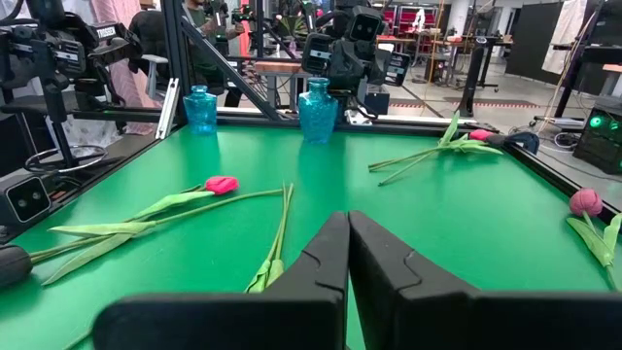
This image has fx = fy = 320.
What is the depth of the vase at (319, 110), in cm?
64.9
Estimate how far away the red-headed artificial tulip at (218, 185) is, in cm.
44.6
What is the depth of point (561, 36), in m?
4.56
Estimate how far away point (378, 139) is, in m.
0.70
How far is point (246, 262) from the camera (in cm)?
33.5
